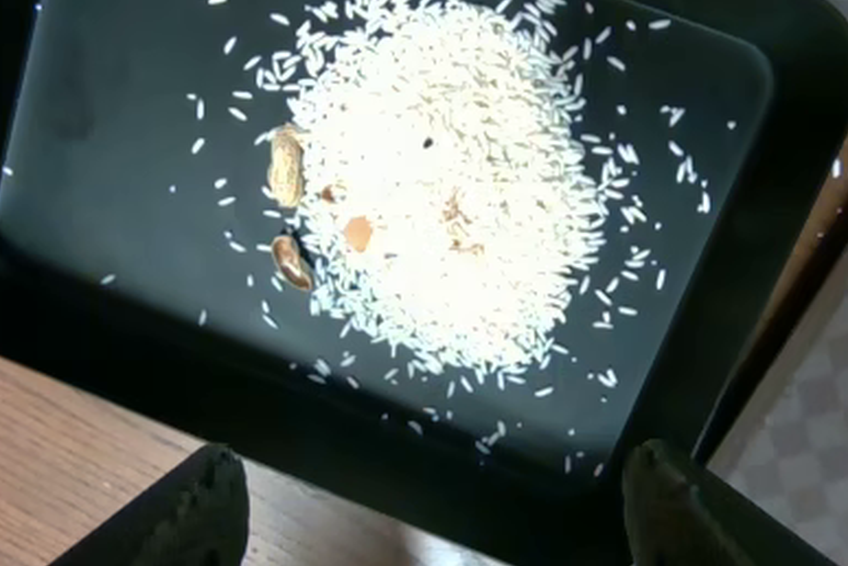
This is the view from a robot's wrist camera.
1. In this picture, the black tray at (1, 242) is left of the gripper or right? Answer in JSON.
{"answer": "left"}
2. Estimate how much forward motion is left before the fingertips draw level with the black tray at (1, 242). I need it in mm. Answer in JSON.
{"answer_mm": 173}
